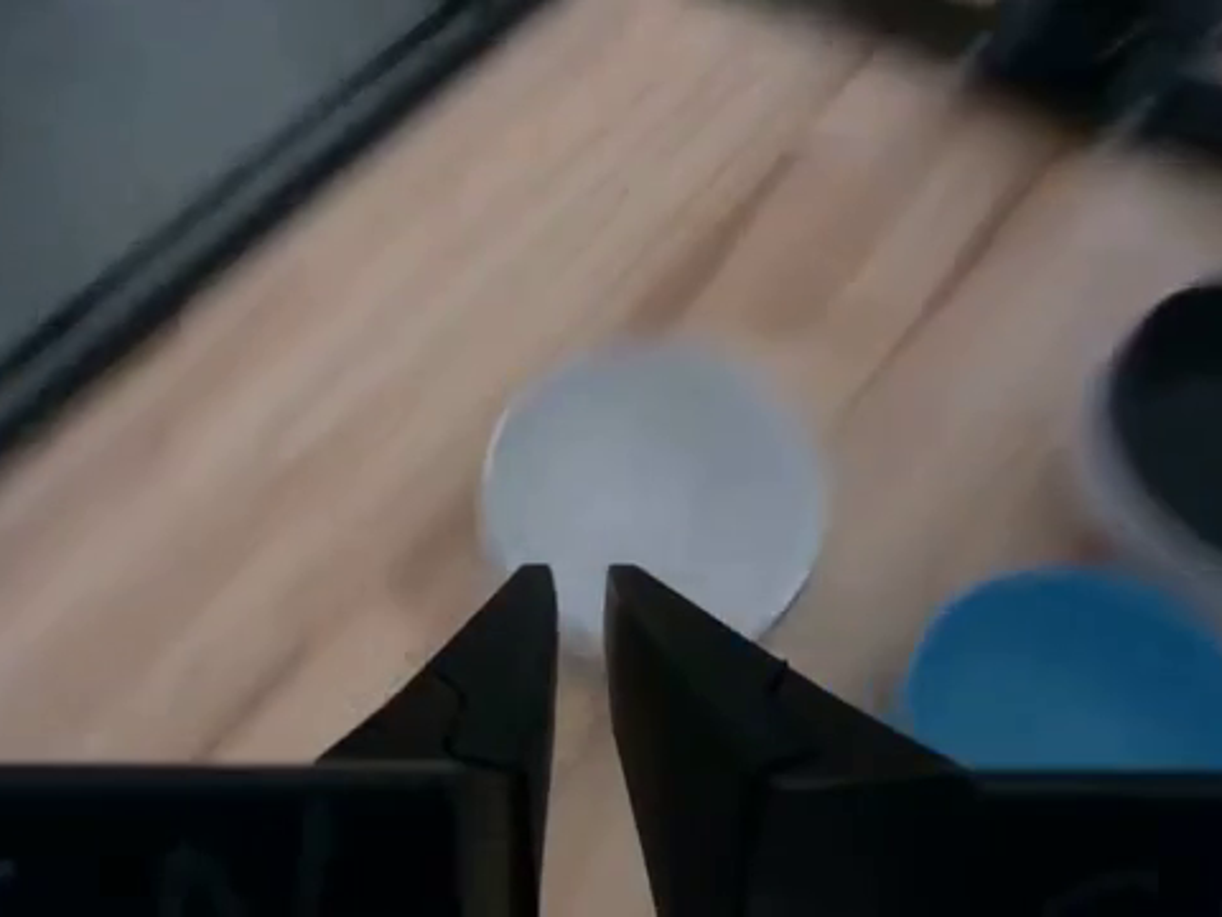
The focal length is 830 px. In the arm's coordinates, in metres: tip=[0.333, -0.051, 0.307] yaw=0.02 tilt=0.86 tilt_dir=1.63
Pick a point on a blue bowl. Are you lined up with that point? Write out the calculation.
Blue bowl: pixel (1075, 676)
Spot straight below the gripper: (572, 839)
Offset right in the image ≈ 0.234 m
Offset up in the image ≈ 0.063 m
Image right, in the arm's axes = (cos(yaw), sin(yaw)) = (cos(0.02), sin(0.02)) = (1.000, 0.020)
Image up, in the arm's axes = (-sin(yaw), cos(yaw)) = (-0.020, 1.000)
Move = offset right × image right + offset up × image up = 0.234 × (1.000, 0.020) + 0.063 × (-0.020, 1.000) = (0.233, 0.068) m
New position = tip + move = (0.333, -0.051) + (0.233, 0.068) = (0.566, 0.017) m
Distance to move = √(0.233² + 0.068²) = 0.243 m
Lined up (within 0.02 m)? 0.243 ≥ 0.02, so no
